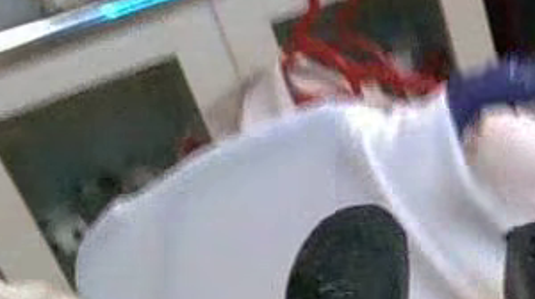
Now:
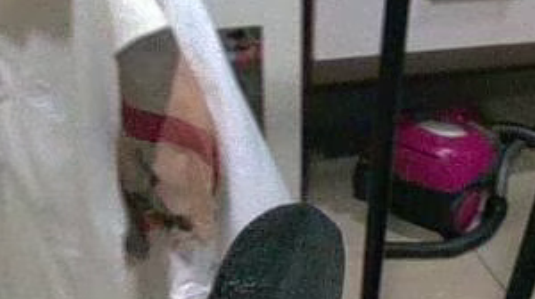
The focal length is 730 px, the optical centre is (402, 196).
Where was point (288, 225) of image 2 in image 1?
on the gripper
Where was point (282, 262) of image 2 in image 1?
on the gripper
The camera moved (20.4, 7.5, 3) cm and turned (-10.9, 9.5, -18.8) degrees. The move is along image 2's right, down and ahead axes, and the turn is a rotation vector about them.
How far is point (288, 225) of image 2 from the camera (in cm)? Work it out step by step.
Same point in image 1: it moves with the camera, so can't triangulate
Depth ≈ 9.0 cm
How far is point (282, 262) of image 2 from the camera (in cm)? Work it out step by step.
Same point in image 1: it moves with the camera, so can't triangulate
Depth ≈ 8.0 cm
